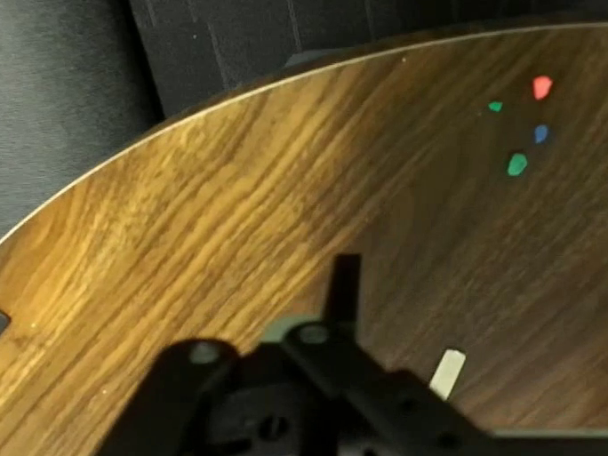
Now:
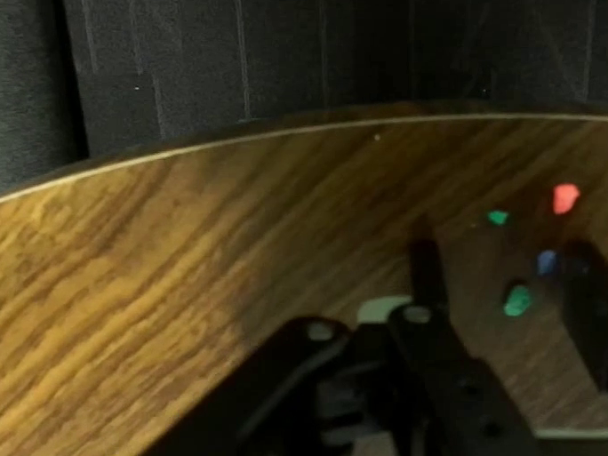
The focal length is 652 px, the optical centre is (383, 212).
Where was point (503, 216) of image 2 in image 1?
[499, 105]
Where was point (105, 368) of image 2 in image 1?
[239, 241]
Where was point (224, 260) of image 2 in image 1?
[309, 158]
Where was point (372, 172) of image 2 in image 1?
[403, 84]
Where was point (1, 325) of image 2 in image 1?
[168, 218]
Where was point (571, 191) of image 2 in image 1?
[545, 81]
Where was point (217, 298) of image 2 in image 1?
[308, 185]
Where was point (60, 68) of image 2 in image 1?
[125, 27]
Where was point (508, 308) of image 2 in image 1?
[511, 170]
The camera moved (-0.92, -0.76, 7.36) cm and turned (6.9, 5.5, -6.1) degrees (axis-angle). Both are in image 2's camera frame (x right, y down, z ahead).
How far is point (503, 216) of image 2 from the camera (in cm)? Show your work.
In image 1: (499, 105)
Lens distortion: small
Corrected for the turn = (499, 105) rotated by (-6.9, -5.5, 6.1) degrees = (441, 194)
Shift in x = 441 − 503 = -62 px
Pixels from centre = 441 − 383 = 58 px
Depth = (focal length × move right − pixels from centre × move ahead) ÷ shift = (652 × (-0.92) − 58 × 7.36) ÷ (-62) = (-599.84 − 426.88) ÷ (-62) = -1026.72 ÷ (-62) = 16.6 cm
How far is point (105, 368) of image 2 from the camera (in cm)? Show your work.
In image 1: (239, 241)
Lens distortion: small
Corrected for the turn = (239, 241) rotated by (-6.9, -5.5, 6.1) degrees = (163, 303)
Shift in y = 303 − 368 = -65 px
Pixels from centre = 303 − 212 = 91 px
Depth = (focal length × move down − pixels from centre × move ahead) ÷ shift = (652 × (-0.76) − 91 × 7.36) ÷ (-65) = (-495.52 − 669.76) ÷ (-65) = -1165.28 ÷ (-65) = 17.9 cm
